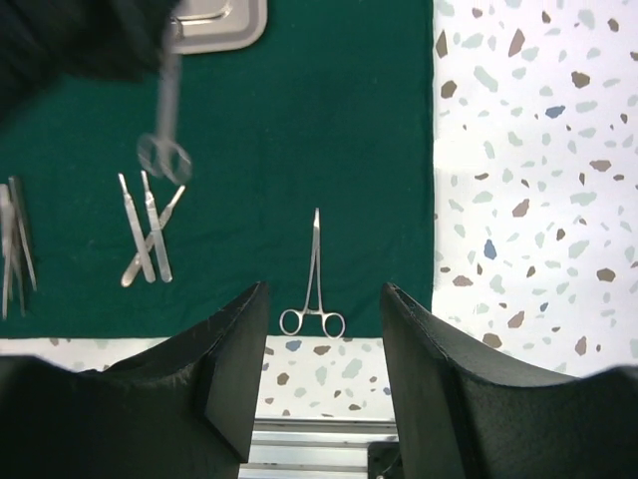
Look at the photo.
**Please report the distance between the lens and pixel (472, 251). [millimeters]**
416 millimeters.

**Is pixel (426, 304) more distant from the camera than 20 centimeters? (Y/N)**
Y.

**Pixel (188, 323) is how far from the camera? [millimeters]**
440 millimeters.

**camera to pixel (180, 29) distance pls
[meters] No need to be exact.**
0.41 meters.

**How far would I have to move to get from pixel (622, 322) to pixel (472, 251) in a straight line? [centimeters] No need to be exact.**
18 centimeters.

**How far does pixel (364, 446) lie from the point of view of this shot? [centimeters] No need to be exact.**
45 centimeters.

